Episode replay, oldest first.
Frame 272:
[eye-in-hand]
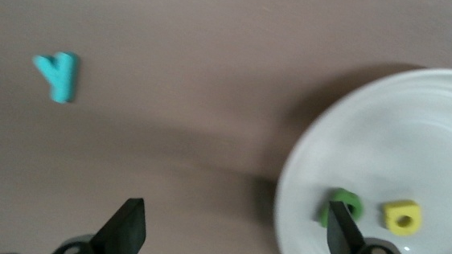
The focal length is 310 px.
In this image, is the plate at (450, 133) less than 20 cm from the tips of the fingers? Yes
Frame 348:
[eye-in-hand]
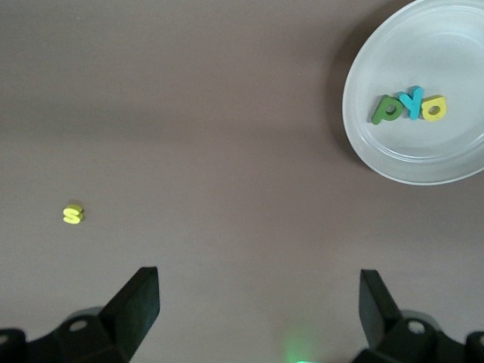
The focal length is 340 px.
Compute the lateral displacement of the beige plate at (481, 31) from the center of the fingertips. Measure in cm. 19.4 cm right to line up with the beige plate at (481, 31).
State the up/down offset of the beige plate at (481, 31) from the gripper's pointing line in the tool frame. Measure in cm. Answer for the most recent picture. 15.3 cm up in the wrist view.
